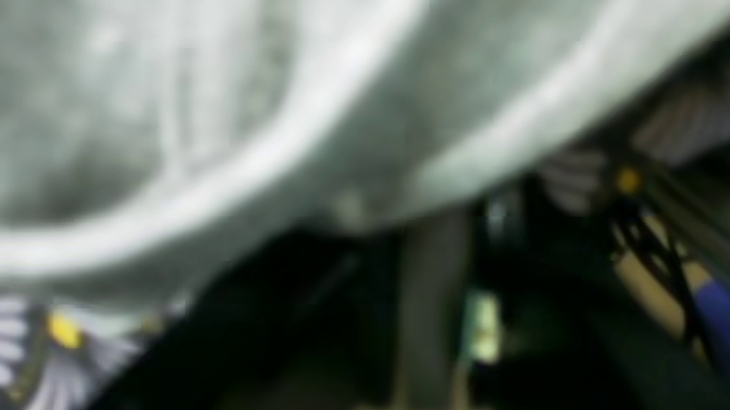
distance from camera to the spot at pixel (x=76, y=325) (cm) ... 13.1
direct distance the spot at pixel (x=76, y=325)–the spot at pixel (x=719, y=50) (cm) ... 12.0
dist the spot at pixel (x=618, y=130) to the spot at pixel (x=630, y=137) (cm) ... 0.3
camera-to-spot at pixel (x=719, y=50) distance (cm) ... 12.3
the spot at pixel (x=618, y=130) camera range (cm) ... 12.6
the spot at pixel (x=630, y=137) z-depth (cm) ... 12.7
